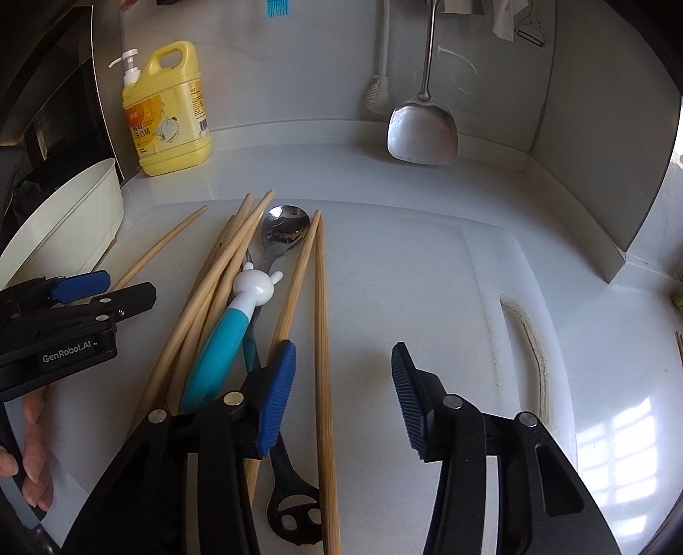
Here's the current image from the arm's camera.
* **measured distance point [421, 462] to the spoon at [286, 229] (centimetres):** 16.2
* **nearest to cam (point [204, 122]|point [429, 228]):** point [429, 228]
* **depth reading for the spoon at [286, 229] (centimetres):** 17.5
* **further back: point [421, 462] or point [175, 314]:** point [175, 314]
* **point [316, 490] depth value (centimetres):** 8.6
